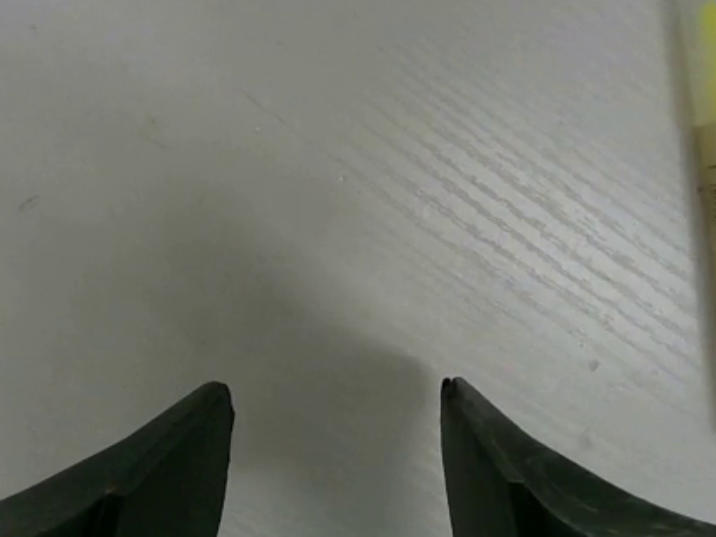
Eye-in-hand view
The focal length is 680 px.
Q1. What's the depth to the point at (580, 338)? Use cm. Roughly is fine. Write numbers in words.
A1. sixteen centimetres

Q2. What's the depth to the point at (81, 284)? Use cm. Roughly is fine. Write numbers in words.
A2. sixteen centimetres

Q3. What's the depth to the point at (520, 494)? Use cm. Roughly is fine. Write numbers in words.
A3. eight centimetres

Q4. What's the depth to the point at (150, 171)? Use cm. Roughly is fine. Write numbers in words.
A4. sixteen centimetres

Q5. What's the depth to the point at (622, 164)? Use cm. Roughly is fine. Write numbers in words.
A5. sixteen centimetres

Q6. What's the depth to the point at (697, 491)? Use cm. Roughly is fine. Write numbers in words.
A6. seventeen centimetres

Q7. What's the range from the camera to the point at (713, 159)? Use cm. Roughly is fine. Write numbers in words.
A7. sixteen centimetres

